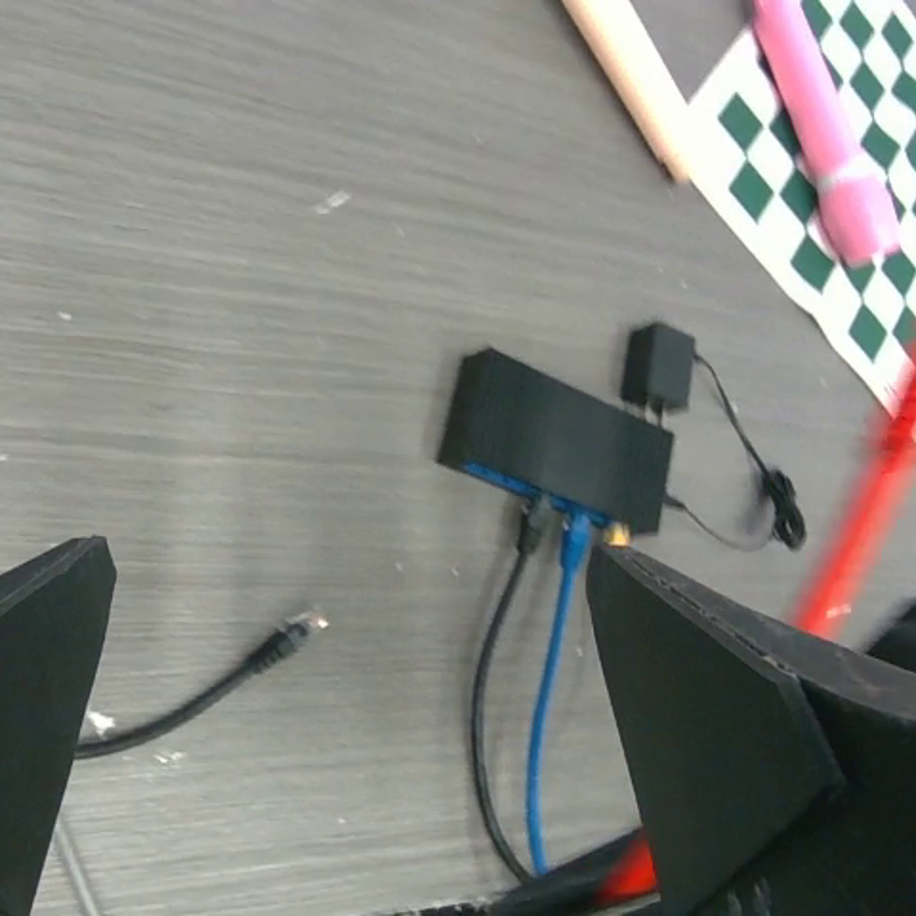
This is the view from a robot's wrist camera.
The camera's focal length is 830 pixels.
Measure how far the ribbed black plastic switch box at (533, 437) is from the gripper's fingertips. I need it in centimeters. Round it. Estimated at 32 cm.
